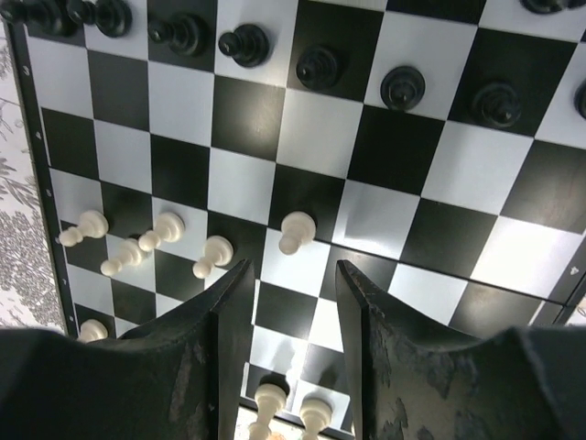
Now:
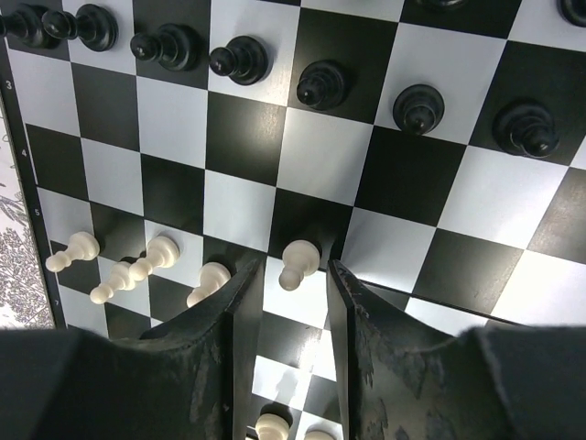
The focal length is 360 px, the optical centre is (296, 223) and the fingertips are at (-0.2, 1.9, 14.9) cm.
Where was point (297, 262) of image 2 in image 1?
[294, 230]
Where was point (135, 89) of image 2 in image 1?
[147, 73]
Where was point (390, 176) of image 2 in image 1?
[378, 150]
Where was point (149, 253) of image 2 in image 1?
[157, 227]
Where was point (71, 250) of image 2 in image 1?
[82, 227]
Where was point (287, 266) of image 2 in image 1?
[286, 234]
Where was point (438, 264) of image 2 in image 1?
[422, 231]
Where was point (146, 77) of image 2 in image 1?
[157, 62]
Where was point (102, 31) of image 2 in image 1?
[118, 19]
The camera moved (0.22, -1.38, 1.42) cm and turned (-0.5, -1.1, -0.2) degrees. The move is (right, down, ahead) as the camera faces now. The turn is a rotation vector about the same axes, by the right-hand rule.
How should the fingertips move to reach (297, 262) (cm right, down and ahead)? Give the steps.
Match in image 1: (294, 230)
Lens distortion: small
Corrected for the turn = (294, 230) rotated by (0.5, 1.1, 0.2) degrees = (301, 227)
Parallax in y = 227 - 262 = -35 px
Pixels from centre = 227 - 223 = 4 px
Depth = (focal length * move down - pixels from centre * move ahead) / parallax = (360 * (-1.38) - 4 * 1.42) / (-35) = (-496.8 - 5.68) / (-35) = -502.48 / (-35) = 14.4 cm
Right of the camera = (x - centre x) * depth / focal length = (297 - 296) * 14.4 / 360 = 0.0 cm
Down from the camera = (y - centre y) * depth / focal length = (262 - 223) * 14.4 / 360 = 1.6 cm
From the fingertips = (right, down, depth) - fingertips = (0.0, 1.6, 14.4) - (-0.2, 1.9, 14.9) = (0.2, -0.3, -0.5) cm
Would closing now pinch that exact spot? yes
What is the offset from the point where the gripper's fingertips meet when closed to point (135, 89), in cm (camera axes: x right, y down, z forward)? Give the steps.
Match in image 1: (147, 73)
Lens distortion: small
Corrected for the turn = (147, 73) rotated by (0.5, 1.1, 0.2) degrees = (155, 70)
Parallax in x = 155 - 135 = 20 px
Pixels from centre = 155 - 296 = -141 px
Depth = (focal length * move right - pixels from centre * move ahead) / parallax = (360 * 0.22 - (-141) * 1.42) / 20 = (79.2 - (-200.22)) / 20 = 279.42 / 20 = 14.0 cm
Right of the camera = (x - centre x) * depth / focal length = (135 - 296) * 14.0 / 360 = -6.3 cm
Down from the camera = (y - centre y) * depth / focal length = (89 - 223) * 14.0 / 360 = -5.2 cm
From the fingertips = (right, down, depth) - fingertips = (-6.3, -5.2, 14.0) - (-0.2, 1.9, 14.9) = (-6.1, -7.1, -0.9) cm
Would closing now pinch that exact spot? no
